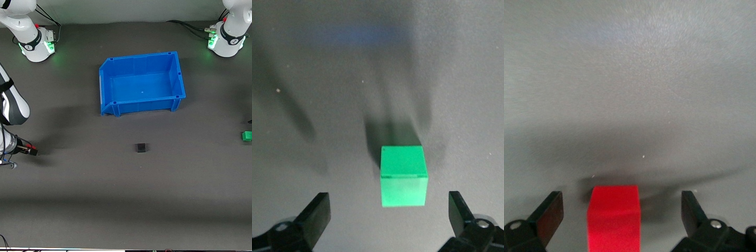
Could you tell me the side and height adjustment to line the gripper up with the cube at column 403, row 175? That's 11mm right and 31mm up.
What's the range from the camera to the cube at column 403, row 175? 143mm from the camera.
